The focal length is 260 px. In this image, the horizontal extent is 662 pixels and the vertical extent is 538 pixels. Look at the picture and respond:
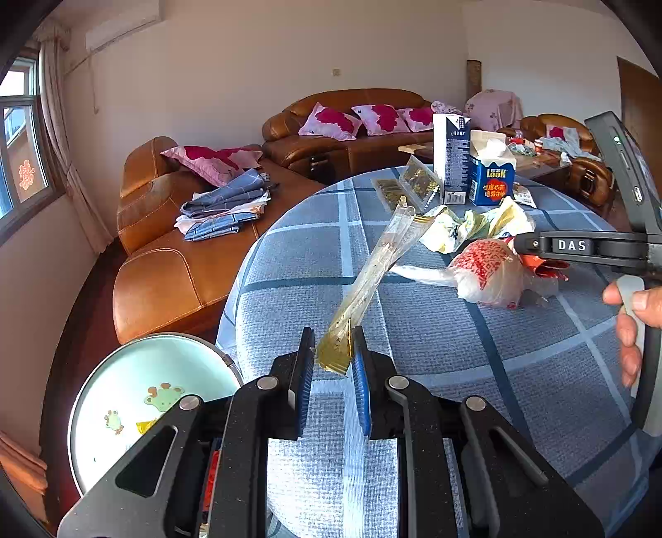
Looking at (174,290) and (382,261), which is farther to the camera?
(174,290)

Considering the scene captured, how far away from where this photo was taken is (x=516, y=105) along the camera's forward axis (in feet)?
7.74

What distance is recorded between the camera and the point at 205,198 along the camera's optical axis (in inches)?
35.62

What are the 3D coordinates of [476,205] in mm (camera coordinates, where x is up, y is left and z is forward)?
(97, -214, 325)

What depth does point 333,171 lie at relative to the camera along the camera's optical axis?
70.99 inches

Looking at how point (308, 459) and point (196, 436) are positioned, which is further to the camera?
point (308, 459)

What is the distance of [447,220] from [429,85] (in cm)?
369.4

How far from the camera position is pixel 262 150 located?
2101 mm

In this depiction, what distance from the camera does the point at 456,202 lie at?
331 mm

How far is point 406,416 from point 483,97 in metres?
4.18

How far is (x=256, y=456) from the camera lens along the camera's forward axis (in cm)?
4.7

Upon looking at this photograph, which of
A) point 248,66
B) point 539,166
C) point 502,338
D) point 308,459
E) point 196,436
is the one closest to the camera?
point 196,436

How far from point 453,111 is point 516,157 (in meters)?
1.53

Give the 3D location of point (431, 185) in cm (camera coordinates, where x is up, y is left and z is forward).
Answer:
(11.3, -13.1, 30.4)

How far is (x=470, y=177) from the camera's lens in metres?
0.32

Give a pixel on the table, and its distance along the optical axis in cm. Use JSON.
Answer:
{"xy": [455, 372], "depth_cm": 14.6}

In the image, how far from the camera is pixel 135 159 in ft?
3.42

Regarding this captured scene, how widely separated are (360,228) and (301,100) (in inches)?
95.85
